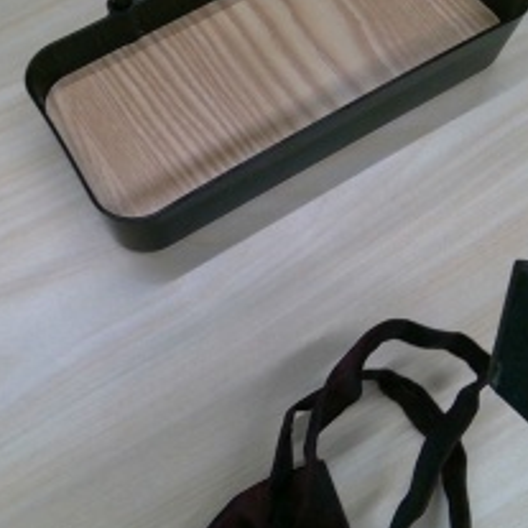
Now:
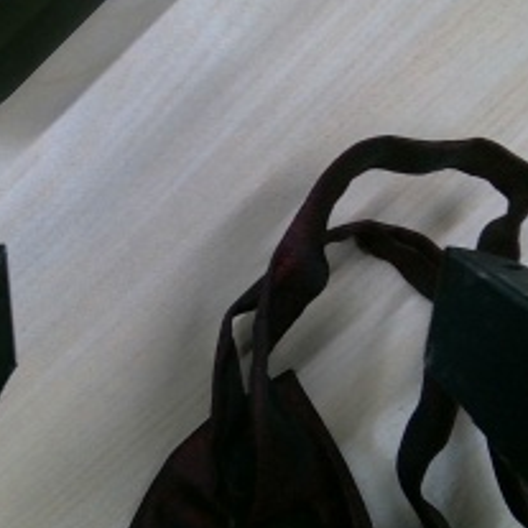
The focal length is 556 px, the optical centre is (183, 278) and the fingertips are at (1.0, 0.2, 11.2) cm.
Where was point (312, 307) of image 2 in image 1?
[342, 420]
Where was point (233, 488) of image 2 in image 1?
[278, 522]
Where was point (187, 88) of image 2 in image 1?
[284, 267]
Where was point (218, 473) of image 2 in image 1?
[271, 509]
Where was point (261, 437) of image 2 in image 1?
[306, 489]
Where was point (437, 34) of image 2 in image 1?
[445, 269]
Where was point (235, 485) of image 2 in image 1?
[279, 521]
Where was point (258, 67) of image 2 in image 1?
[330, 265]
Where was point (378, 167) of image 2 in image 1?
[399, 337]
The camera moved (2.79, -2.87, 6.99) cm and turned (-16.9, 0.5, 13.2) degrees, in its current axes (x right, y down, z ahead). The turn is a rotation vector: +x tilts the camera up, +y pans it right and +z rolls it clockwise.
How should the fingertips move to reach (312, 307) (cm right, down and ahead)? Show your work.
In image 1: (342, 420)
Lens distortion: small
With the camera's turn undone = (342, 420) rotated by (16.9, -0.5, -13.2) degrees = (342, 216)
Shift in y = 216 - 307 = -91 px
Pixels from centre = 216 - 278 = -62 px
Depth = (focal length * move down - pixels from centre * move ahead) / shift = (556 * (-2.87) - (-62) * 6.99) / (-91) = (-1595.72 - (-433.38)) / (-91) = -1162.34 / (-91) = 12.8 cm
Right of the camera = (x - centre x) * depth / focal length = (312 - 183) * 12.8 / 556 = 3.0 cm
Down from the camera = (y - centre y) * depth / focal length = (307 - 278) * 12.8 / 556 = 0.7 cm
Offset = (right, down, depth) - fingertips = (3.0, 0.7, 12.8) - (1.0, 0.2, 11.2) = (2.0, 0.5, 1.6) cm
Would the fingertips close on that exact spot? no
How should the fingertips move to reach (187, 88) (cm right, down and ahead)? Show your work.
In image 1: (284, 267)
Lens distortion: small
With the camera's turn undone = (284, 267) rotated by (16.9, -0.5, -13.2) degrees = (260, 74)
Shift in x = 260 - 187 = 73 px
Pixels from centre = 260 - 183 = 77 px
Depth = (focal length * move right - pixels from centre * move ahead) / shift = (556 * 2.79 - 77 * 6.99) / 73 = (1551.24 - 538.23) / 73 = 1013.01 / 73 = 13.9 cm
Right of the camera = (x - centre x) * depth / focal length = (187 - 183) * 13.9 / 556 = 0.1 cm
Down from the camera = (y - centre y) * depth / focal length = (88 - 278) * 13.9 / 556 = -4.8 cm
Offset = (right, down, depth) - fingertips = (0.1, -4.8, 13.9) - (1.0, 0.2, 11.2) = (-0.9, -5.0, 2.7) cm
Would the fingertips close on that exact spot? no
